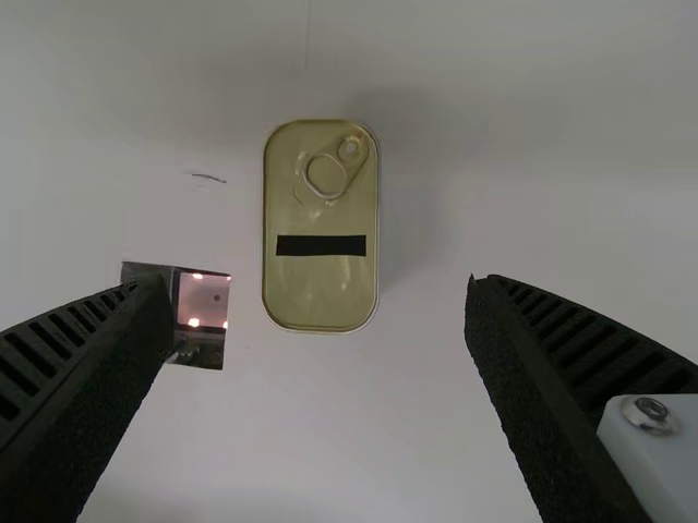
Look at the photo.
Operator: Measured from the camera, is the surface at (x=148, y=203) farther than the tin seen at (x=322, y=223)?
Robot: yes
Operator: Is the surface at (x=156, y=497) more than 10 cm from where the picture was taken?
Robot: yes
